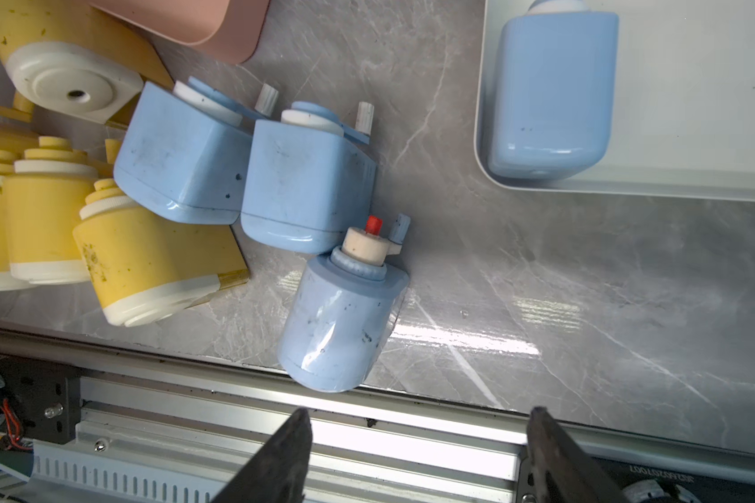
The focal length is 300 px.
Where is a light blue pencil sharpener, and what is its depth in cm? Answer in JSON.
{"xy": [550, 126], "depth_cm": 14.1}
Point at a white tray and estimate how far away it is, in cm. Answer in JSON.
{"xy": [737, 89], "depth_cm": 19.7}
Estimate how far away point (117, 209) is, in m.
0.181
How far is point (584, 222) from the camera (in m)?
0.219
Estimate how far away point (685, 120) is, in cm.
20.3
